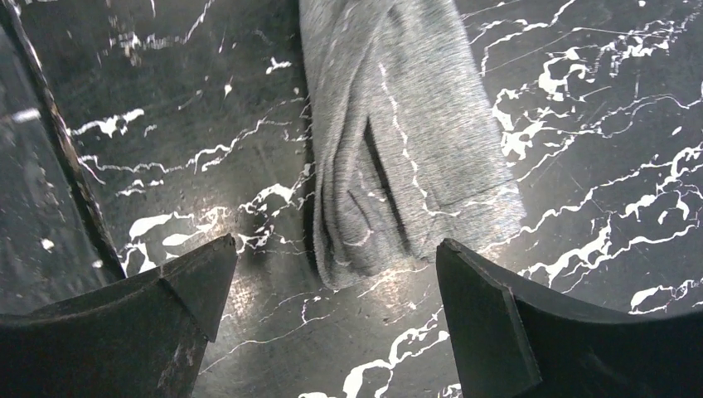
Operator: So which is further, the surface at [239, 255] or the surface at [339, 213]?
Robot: The surface at [239, 255] is farther.
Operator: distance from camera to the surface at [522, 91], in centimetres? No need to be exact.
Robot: About 26 centimeters.
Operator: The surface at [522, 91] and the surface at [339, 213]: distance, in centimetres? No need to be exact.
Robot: Close to 17 centimeters.
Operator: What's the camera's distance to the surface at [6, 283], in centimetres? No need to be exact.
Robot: Estimated at 21 centimeters.
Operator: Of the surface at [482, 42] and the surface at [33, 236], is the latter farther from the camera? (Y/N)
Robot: N
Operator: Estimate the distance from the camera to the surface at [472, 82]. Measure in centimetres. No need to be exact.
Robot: I'd estimate 23 centimeters.
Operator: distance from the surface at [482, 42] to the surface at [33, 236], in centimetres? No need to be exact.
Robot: ~31 centimeters
